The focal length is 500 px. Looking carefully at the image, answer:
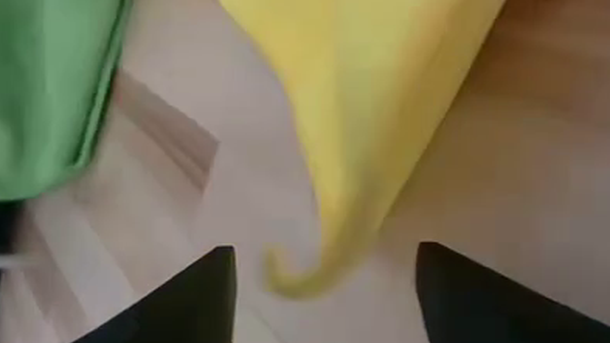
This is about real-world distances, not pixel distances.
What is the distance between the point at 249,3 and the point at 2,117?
21.1 centimetres

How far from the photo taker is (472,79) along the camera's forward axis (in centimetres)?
12.2

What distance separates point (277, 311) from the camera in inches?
6.44

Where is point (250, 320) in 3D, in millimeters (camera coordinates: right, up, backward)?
(-19, -52, -173)

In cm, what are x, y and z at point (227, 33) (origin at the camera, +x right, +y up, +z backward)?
(-3.0, 5.2, -19.0)

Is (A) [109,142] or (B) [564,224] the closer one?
(B) [564,224]

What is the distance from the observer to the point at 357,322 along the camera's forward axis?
14.1 cm

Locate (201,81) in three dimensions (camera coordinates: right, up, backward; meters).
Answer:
(-0.042, 0.036, -0.200)

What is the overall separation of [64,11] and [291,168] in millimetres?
179

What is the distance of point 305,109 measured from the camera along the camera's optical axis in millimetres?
140

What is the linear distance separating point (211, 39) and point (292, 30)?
0.062m

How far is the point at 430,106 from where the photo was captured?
120 mm

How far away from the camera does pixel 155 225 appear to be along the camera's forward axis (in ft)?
0.722

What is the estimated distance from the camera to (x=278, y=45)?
5.81 inches

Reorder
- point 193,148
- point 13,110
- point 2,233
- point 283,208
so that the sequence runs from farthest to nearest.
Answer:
point 2,233
point 13,110
point 193,148
point 283,208

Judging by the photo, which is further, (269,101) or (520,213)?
(269,101)

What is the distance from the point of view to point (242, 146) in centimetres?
18.0

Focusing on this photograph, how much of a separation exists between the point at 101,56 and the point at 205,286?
0.211 m

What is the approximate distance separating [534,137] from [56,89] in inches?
9.79

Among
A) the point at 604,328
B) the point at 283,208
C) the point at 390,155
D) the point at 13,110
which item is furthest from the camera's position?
the point at 13,110

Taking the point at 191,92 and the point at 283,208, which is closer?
the point at 283,208

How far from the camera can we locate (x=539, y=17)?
0.111 metres

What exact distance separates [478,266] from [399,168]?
0.126 ft
